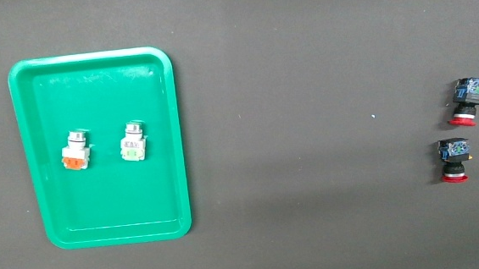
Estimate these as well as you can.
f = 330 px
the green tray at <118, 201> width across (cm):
26.3
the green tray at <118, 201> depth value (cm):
60.5
